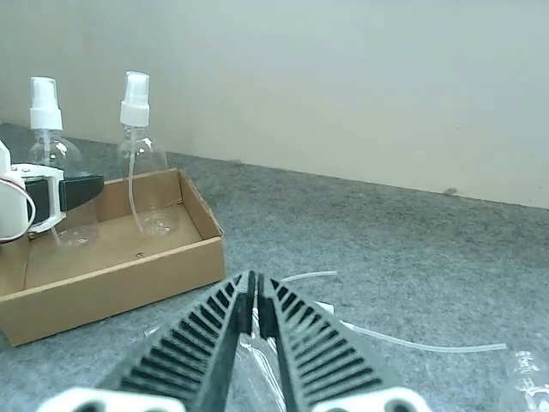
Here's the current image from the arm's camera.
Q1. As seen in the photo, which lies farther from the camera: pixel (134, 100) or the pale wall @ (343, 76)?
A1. the pale wall @ (343, 76)

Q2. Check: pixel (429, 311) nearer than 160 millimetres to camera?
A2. no

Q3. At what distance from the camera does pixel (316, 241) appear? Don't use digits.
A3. three hundred sixty-three millimetres

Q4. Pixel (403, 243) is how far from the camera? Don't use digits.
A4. three hundred fifty-eight millimetres

